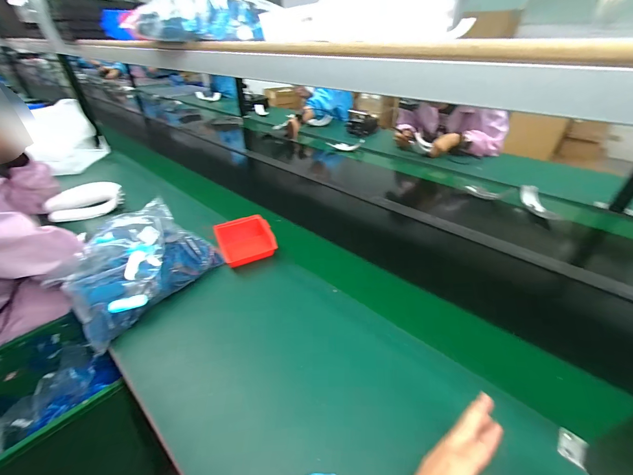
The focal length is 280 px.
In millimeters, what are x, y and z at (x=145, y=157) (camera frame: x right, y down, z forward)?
(-767, -357, 1242)

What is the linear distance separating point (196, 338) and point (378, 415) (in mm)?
386

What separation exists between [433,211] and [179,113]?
7.290 ft

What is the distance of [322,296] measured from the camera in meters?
0.642

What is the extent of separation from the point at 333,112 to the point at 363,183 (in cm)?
71.4

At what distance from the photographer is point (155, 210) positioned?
691mm

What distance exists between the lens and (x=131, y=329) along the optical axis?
0.523 metres

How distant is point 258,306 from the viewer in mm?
612

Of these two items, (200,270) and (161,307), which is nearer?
(161,307)

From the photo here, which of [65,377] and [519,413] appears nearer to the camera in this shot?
[519,413]

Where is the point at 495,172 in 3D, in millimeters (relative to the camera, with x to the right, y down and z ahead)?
(866, -314, 1338)

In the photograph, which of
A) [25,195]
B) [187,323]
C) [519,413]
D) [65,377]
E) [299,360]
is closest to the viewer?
[519,413]

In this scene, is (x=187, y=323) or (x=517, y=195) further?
(x=517, y=195)

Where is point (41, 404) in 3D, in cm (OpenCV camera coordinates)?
(-73.8, 44.6, 74.3)

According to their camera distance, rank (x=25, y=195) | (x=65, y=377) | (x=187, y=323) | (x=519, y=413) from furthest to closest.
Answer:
(x=25, y=195) > (x=65, y=377) > (x=187, y=323) > (x=519, y=413)

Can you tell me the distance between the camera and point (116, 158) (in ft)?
3.931

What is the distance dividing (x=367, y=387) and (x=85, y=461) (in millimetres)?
978

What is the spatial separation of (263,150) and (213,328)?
165.9cm

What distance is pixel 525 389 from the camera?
1.610ft

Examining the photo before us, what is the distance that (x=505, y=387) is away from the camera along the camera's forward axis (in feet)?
1.687

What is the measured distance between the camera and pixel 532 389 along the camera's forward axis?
0.484 m

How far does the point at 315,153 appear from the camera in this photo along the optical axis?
6.212 feet

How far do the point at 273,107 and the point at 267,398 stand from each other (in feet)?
7.048
